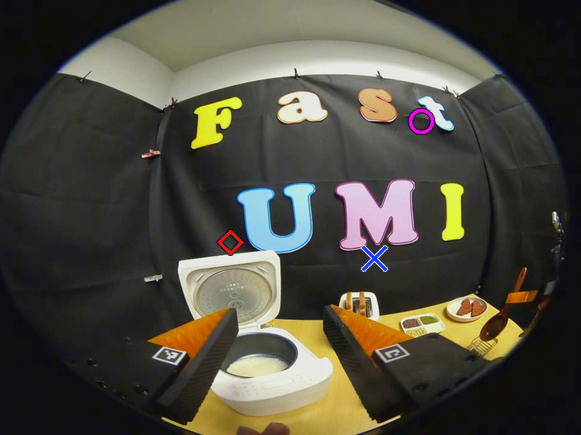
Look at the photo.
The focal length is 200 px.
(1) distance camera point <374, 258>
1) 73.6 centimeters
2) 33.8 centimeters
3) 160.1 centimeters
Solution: 1) 73.6 centimeters
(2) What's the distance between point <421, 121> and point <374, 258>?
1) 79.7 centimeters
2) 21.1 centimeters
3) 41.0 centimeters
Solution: 1) 79.7 centimeters
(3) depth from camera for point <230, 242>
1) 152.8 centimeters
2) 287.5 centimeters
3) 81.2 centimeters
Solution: 3) 81.2 centimeters
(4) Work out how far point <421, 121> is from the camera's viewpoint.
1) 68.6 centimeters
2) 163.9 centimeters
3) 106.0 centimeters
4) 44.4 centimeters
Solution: 1) 68.6 centimeters
